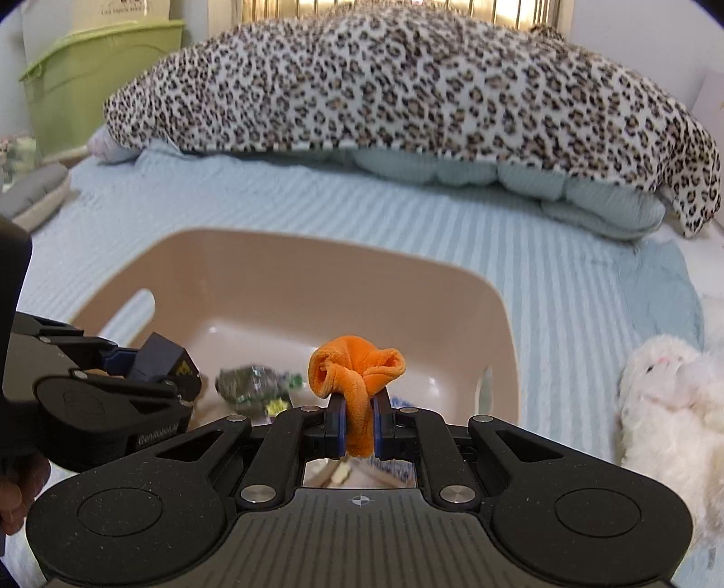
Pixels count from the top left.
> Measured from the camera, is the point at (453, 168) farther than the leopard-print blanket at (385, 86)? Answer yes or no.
yes
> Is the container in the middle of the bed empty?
No
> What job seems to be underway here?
A gripper is holding a soft orange item over a beige bin, either putting it in or taking it out.
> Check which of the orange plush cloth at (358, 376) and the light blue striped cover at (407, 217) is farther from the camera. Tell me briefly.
The light blue striped cover is further.
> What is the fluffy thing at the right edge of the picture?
A white plush toy
